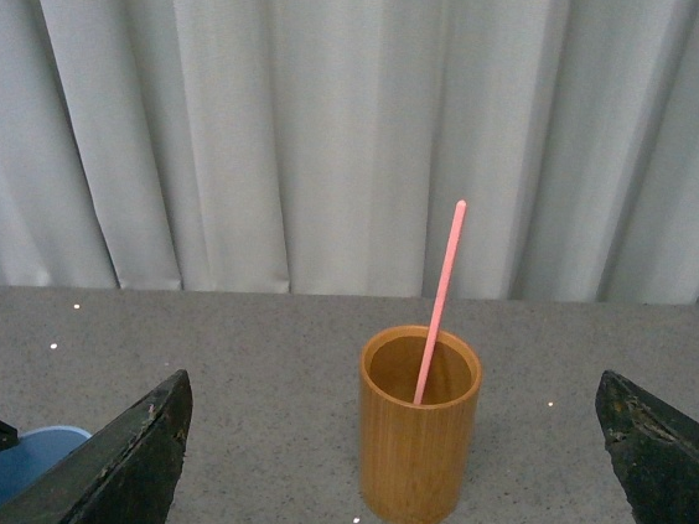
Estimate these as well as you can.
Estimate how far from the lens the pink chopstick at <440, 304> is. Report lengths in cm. 35.1 centimeters
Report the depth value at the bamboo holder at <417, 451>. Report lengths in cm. 31.7 centimeters
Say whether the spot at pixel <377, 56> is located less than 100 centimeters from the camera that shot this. yes
